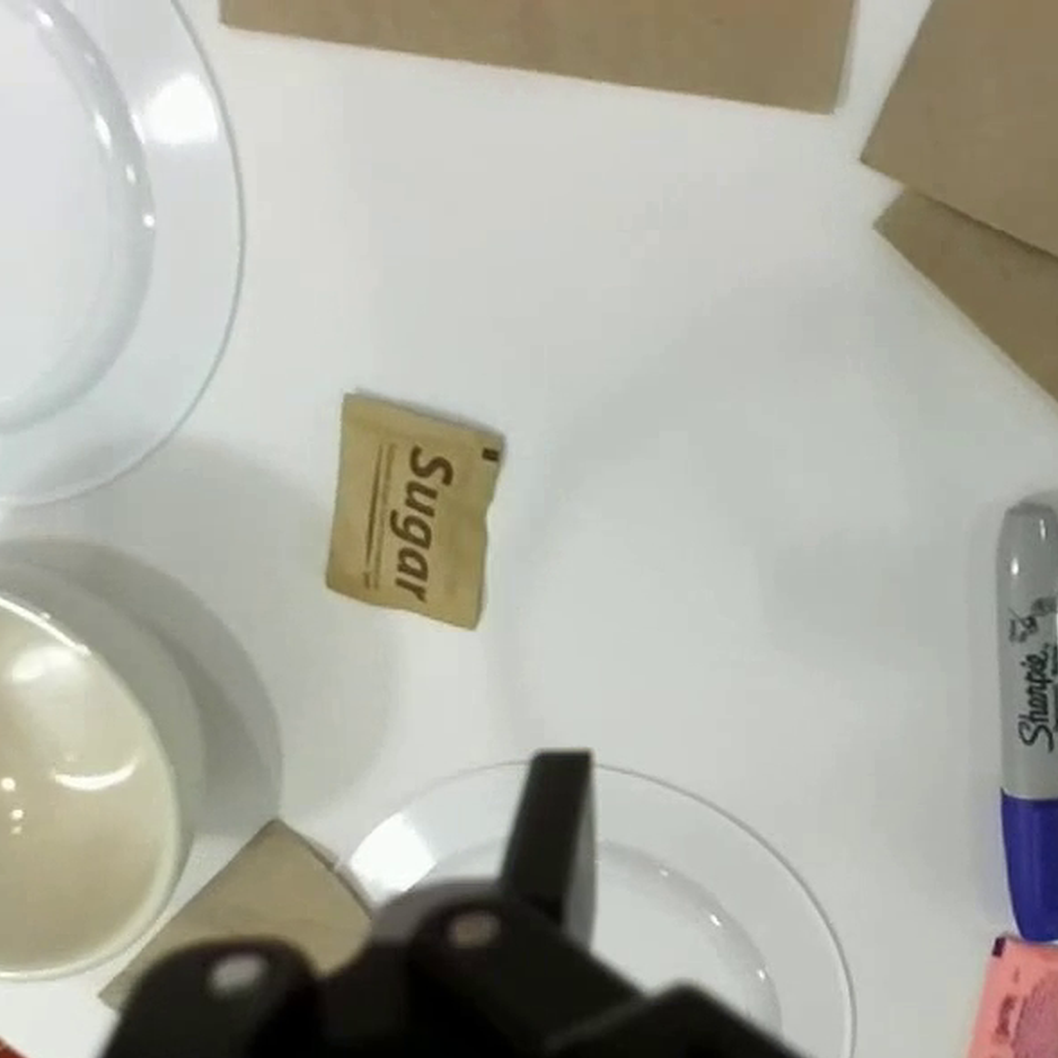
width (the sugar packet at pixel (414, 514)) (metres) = 0.046
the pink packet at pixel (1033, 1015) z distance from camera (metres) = 0.435
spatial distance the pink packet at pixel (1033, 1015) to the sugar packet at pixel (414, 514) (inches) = 10.1
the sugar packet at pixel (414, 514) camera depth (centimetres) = 38.9
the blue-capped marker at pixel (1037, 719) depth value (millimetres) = 384
